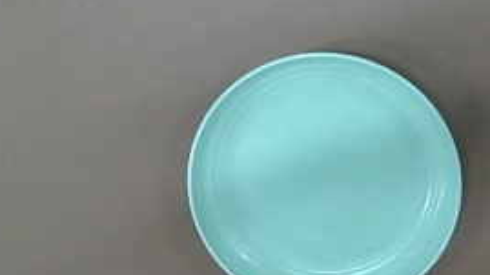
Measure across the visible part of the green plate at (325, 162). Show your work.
Physical size ≈ 19.7 cm
Opposite edges: (188, 183), (461, 183)
Size in the image = 461 - 188 = 273 px
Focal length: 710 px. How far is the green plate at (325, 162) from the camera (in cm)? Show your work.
Distance from the camera = focal length · physical size / size in the image = 710 · 19.7 / 273 = 51.2 cm
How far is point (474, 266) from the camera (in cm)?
54.0
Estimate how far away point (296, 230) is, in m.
0.533
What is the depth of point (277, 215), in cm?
53.1
